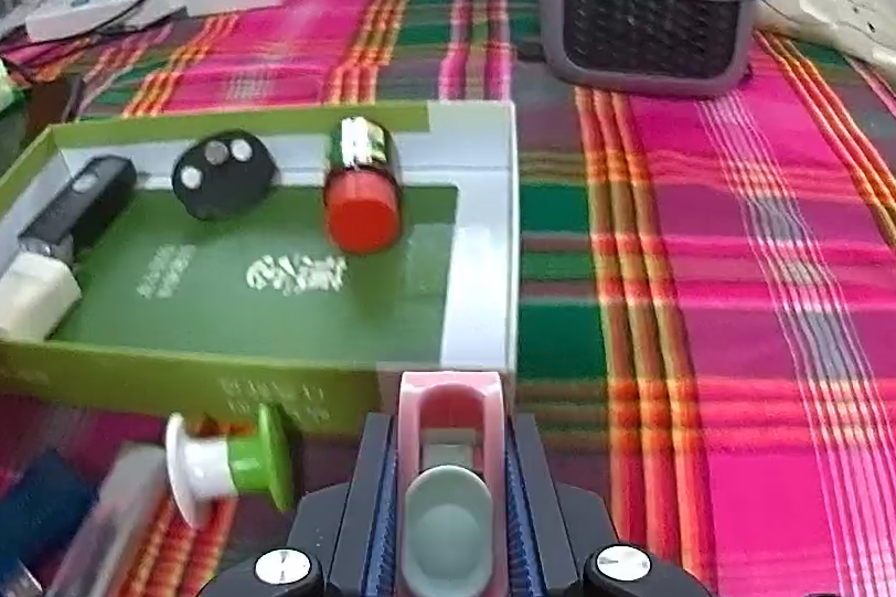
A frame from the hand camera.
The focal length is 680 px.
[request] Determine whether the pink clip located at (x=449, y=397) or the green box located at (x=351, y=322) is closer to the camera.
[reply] The pink clip
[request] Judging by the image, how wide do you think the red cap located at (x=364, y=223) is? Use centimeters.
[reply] 2.7 centimeters
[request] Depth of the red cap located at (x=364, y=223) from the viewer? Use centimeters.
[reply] 25.4 centimeters
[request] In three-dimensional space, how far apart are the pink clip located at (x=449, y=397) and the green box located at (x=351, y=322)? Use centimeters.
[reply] 12.7 centimeters
